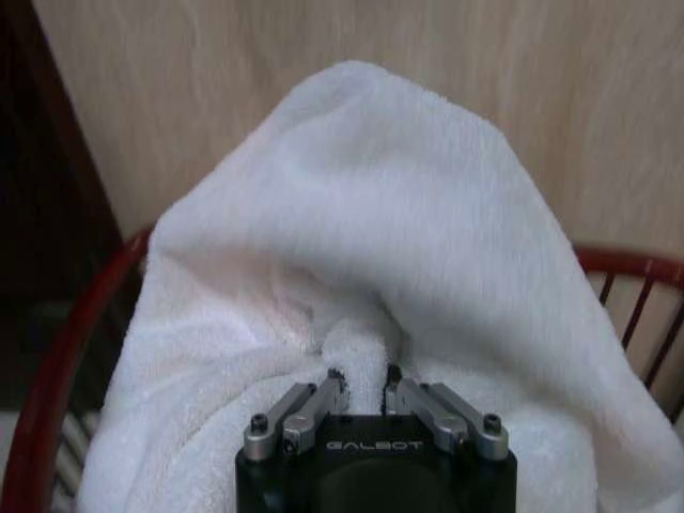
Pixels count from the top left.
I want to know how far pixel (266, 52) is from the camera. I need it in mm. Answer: Roughly 213 mm from the viewpoint.
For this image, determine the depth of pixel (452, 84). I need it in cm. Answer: The depth is 21.6 cm.
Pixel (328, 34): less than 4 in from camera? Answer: no
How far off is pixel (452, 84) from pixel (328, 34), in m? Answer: It comes to 0.080 m.
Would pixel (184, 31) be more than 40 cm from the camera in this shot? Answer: no
